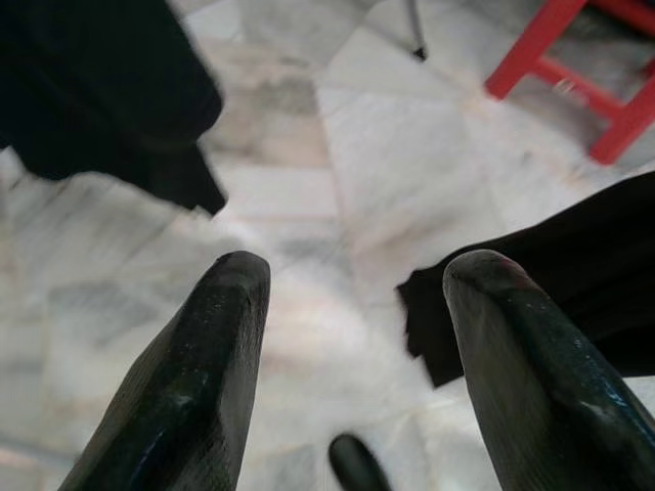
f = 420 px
Judging by eye, the spot at x=254, y=120 is 88.7 cm from the camera.
Looking through the camera, the spot at x=55, y=475 is about 61.1 cm away.
Judging by eye, the spot at x=400, y=175 is 87.4 cm from the camera.
